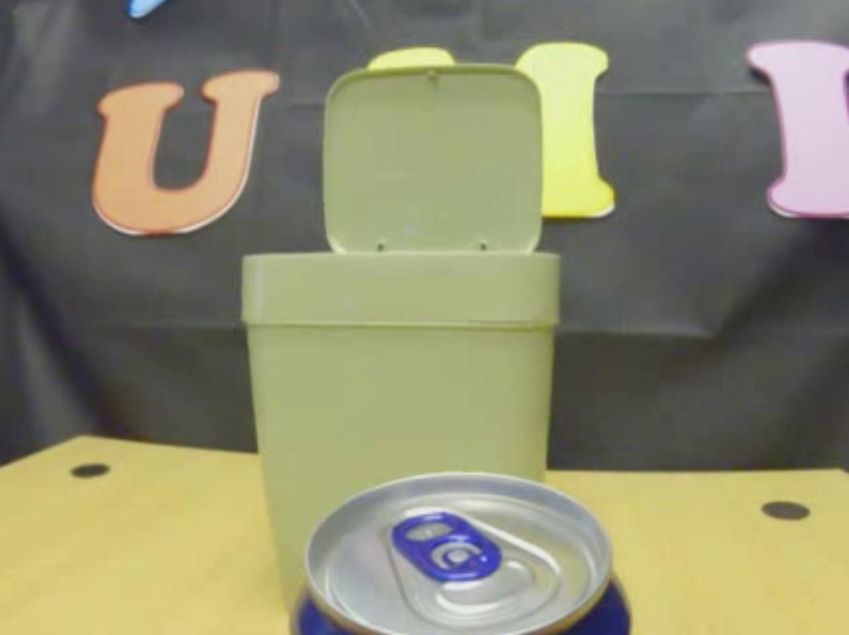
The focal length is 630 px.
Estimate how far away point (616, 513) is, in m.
0.650
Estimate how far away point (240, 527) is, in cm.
59.6
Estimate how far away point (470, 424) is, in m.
0.377
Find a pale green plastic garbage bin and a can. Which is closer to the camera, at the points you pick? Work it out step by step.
Pale green plastic garbage bin: at (402, 325), depth ~ 35.7 cm
Can: at (464, 606), depth ~ 10.2 cm
Depths: 10.2 < 35.7
Answer: can
